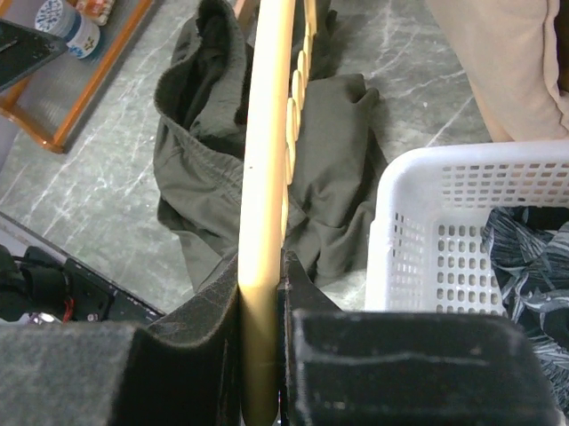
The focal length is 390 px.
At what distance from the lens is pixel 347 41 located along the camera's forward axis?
0.47m

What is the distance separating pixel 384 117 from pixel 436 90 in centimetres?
6.2

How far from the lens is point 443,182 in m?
0.33

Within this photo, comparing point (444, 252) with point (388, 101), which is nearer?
point (444, 252)

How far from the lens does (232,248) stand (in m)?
0.42

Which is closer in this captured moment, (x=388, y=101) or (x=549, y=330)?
(x=549, y=330)

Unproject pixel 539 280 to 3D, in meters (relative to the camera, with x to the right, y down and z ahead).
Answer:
(0.194, 0.052, 0.291)

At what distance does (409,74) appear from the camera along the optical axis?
436 millimetres

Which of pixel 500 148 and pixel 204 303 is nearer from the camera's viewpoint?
pixel 204 303

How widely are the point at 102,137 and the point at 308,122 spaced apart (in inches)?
14.45

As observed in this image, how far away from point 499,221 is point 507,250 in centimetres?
2.8

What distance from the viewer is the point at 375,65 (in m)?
0.45

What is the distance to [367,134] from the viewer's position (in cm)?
40.6

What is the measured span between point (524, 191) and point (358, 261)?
16.9 cm

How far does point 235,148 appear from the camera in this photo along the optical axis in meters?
0.45

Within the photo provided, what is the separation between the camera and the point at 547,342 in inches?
11.54

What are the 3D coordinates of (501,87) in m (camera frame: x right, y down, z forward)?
(0.123, -0.071, 0.216)
